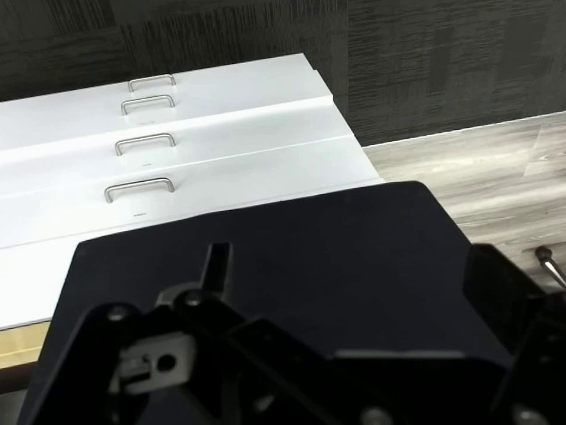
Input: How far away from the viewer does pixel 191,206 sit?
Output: approximately 685mm
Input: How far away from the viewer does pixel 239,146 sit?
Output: approximately 818mm
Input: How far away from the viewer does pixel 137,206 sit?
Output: approximately 696mm
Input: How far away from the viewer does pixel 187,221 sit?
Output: approximately 384mm
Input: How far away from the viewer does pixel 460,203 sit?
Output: approximately 1789mm
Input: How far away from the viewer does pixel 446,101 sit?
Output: approximately 1474mm
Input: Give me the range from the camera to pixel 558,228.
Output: approximately 2013mm
